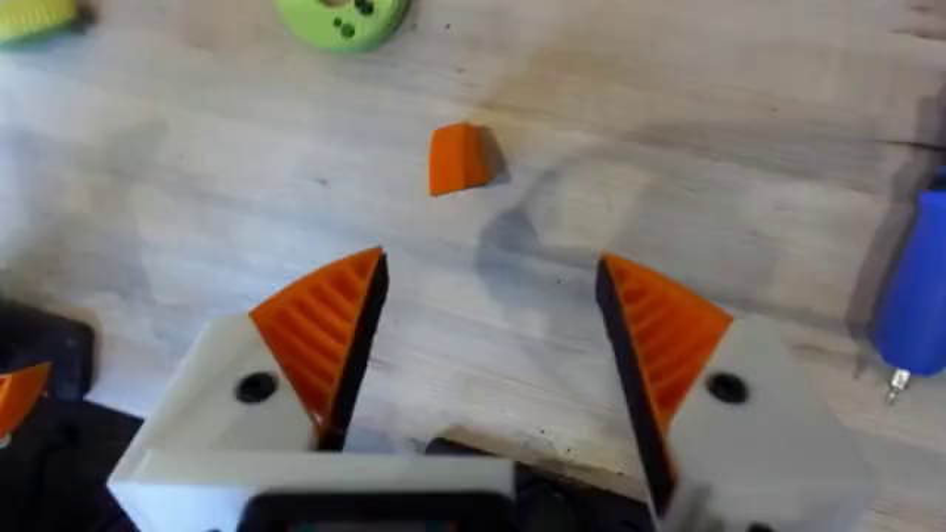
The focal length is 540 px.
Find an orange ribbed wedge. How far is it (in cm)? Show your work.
Pixel: (457, 157)
Opposite edges: (428, 164), (482, 151)
Span in pixels = sqrt((482 - 428)**2 + (164 - 151)**2) = 56 px
Real span ~ 3.5 cm
Depth = focal length * real span / span in pixels = 540 * 3.5 / 56 = 33.8 cm
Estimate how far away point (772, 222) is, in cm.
34.5
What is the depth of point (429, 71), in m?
0.371
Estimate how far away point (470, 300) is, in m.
0.390
